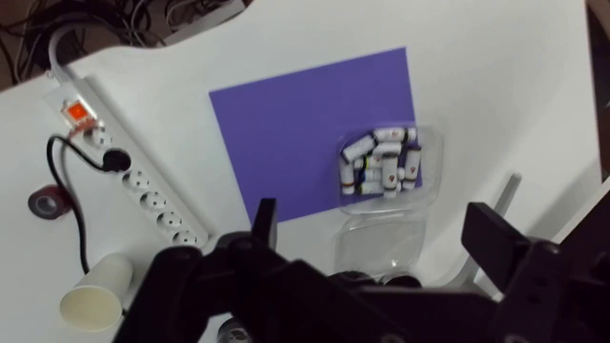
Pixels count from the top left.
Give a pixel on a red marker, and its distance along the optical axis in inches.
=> I can't find the red marker in this picture.
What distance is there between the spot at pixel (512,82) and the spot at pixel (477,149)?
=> Close to 5.0 inches.
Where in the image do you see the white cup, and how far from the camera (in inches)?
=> (93,300), 21.3 inches
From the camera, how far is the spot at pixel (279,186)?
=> It's 24.2 inches away.
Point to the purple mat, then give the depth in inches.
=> (285,139), 23.1 inches
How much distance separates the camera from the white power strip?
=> It's about 21.7 inches away.
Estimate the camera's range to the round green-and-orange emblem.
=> I can't spot any round green-and-orange emblem.
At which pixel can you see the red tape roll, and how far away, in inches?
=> (47,202), 21.7 inches
